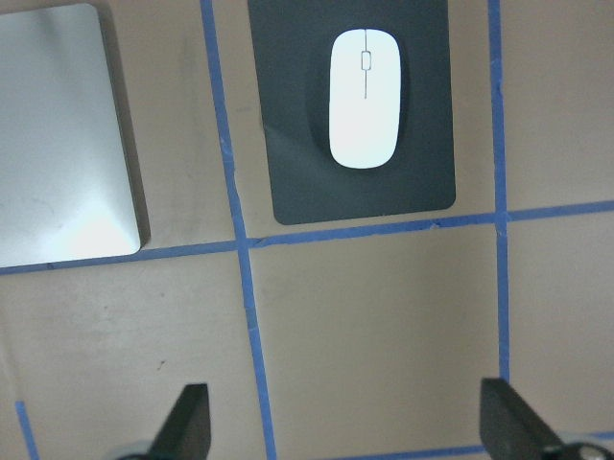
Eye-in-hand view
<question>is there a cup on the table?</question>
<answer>no, none in view</answer>
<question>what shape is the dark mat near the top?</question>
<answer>rectangular with rounded corners</answer>
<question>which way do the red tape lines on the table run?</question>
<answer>The tape lines are blue, not red, and they cross to form a grid.</answer>
<question>please estimate depth for point 295,219
Give it in cm. A rough figure will do. Return JSON.</question>
<answer>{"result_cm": 40}</answer>
